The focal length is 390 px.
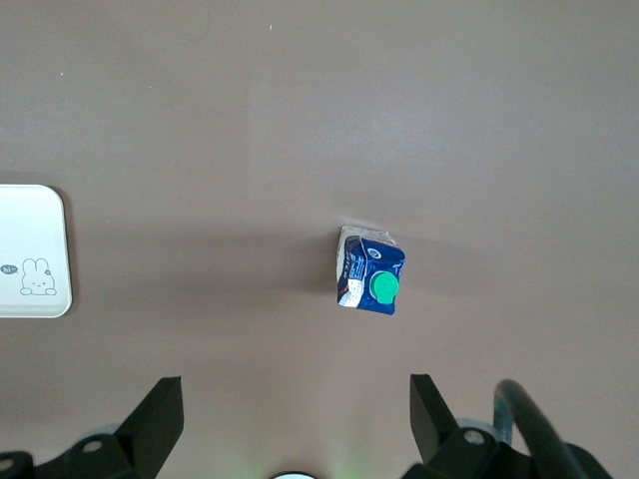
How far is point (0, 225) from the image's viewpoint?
0.617m

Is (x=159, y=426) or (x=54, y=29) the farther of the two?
(x=54, y=29)

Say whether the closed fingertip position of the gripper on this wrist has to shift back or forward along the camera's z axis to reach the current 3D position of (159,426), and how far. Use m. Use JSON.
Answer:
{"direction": "back", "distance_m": 0.037}

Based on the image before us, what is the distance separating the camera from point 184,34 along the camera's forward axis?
0.574m

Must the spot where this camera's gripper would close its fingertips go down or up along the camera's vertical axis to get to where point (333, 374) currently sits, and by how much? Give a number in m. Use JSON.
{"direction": "down", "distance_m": 0.170}

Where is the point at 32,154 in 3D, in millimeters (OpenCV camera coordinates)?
(-457, -137, 604)

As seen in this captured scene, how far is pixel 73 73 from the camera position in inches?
22.99

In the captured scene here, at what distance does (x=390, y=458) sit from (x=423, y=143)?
21.79 inches

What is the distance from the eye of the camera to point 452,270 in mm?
633

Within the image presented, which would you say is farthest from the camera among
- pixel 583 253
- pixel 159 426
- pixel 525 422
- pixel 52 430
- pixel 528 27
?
pixel 52 430

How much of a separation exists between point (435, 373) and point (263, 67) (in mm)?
574

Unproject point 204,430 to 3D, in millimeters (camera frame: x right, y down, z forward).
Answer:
(-210, 338, 684)

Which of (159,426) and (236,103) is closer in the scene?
(159,426)

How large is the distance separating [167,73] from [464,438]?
632mm

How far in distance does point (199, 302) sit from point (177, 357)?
0.354ft

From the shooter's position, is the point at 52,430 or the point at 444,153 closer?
the point at 444,153

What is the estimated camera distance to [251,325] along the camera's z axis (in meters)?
0.650

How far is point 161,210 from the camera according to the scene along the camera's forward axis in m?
0.618

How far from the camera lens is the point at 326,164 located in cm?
60.5

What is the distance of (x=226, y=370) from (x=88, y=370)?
9.48 inches

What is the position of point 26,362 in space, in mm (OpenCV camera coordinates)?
(-512, 211, 663)

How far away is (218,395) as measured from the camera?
67.2 centimetres

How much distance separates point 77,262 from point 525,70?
77.3 centimetres

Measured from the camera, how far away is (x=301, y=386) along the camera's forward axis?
0.668 m

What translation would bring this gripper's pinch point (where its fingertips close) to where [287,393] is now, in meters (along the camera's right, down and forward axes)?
(-0.050, 0.206, 0.507)

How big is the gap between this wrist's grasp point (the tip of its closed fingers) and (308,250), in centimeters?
46.7

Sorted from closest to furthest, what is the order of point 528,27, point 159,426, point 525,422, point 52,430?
point 159,426 → point 525,422 → point 528,27 → point 52,430
